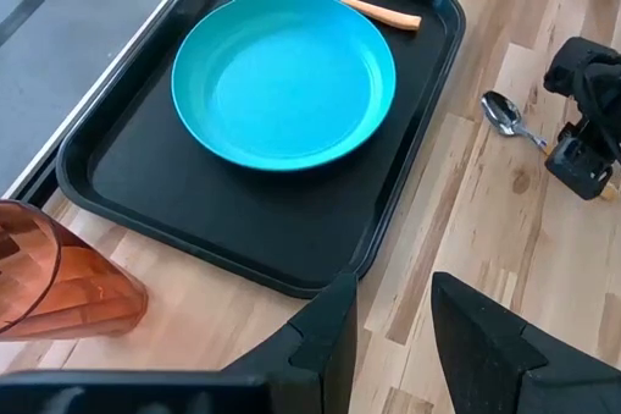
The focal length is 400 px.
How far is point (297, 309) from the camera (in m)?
0.398
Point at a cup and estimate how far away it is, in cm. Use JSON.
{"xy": [53, 292], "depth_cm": 24.3}
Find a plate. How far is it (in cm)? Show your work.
Pixel: (283, 75)
Edge pixels: (172, 85), (394, 85)
Span in pixels = 394 - 172 = 222 px
Physical span ≈ 25.1 cm
Depth = focal length * physical span / span in pixels = 400 * 25.1 / 222 = 45.2 cm
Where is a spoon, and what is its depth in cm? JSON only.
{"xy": [500, 110], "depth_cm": 48.1}
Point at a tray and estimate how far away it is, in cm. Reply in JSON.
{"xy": [289, 227], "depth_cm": 42.5}
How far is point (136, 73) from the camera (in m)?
0.466
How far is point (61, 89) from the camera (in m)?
1.511
